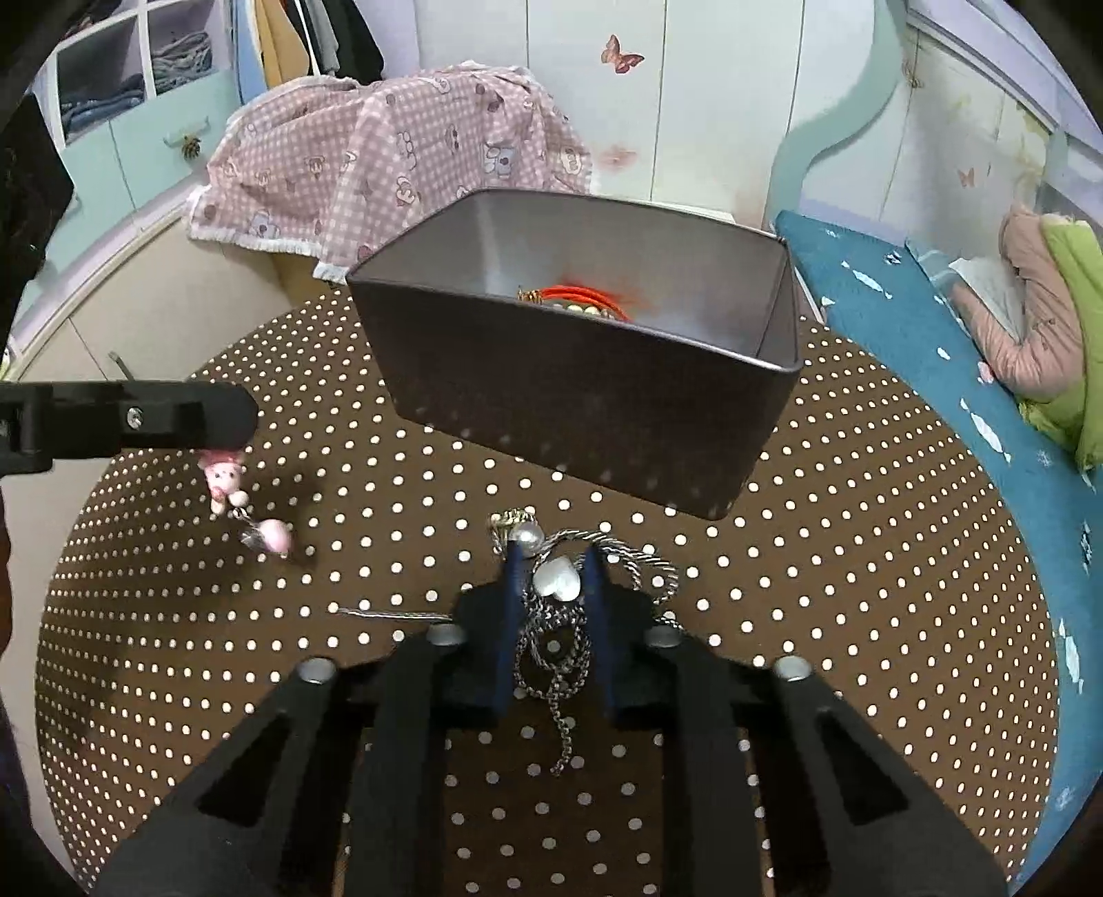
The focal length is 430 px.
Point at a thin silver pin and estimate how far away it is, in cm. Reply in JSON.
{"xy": [392, 614], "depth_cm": 12.2}
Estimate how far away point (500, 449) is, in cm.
16.0
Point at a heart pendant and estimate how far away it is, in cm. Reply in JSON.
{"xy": [558, 579], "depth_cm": 11.9}
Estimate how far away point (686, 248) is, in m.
0.159
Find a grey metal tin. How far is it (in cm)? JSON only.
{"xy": [587, 408], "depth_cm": 12.3}
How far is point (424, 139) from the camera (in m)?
0.589
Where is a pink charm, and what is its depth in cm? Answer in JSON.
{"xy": [228, 483], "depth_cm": 9.8}
